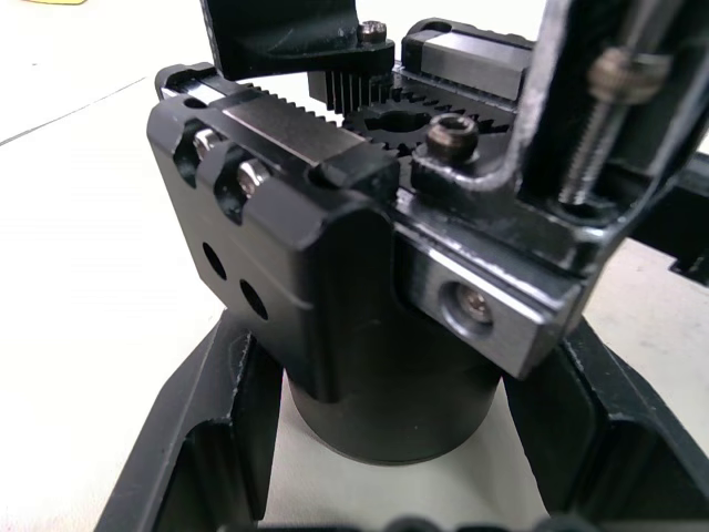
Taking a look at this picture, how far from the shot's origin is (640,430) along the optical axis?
0.186 ft

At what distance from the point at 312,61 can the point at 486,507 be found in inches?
3.43

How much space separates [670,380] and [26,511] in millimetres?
140

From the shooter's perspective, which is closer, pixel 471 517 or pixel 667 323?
pixel 471 517

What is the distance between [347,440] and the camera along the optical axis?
8.3cm

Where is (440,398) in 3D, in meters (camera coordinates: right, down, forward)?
(0.015, 0.022, 0.074)

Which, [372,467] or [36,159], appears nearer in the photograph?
[372,467]

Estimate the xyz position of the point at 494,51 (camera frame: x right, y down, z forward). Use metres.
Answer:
(0.022, -0.034, 0.068)

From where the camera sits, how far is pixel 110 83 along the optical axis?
0.243 metres

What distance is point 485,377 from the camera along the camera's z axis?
2.99 inches

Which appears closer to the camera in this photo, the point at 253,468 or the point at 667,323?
the point at 253,468

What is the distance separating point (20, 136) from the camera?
197 millimetres

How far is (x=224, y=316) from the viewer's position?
7.2 centimetres

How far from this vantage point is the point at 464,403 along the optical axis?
78 mm

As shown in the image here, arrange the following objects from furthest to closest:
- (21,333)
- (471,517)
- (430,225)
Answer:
(21,333), (471,517), (430,225)

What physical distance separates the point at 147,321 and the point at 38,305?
0.108ft

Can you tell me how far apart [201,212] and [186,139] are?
0.034 ft

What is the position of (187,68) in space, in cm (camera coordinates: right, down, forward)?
(-2.6, -3.2, 6.9)

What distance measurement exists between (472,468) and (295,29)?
8.7 centimetres

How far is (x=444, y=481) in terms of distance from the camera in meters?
0.087

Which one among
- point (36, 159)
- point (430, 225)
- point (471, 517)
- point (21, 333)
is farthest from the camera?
point (36, 159)

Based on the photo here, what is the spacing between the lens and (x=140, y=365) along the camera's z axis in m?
0.104
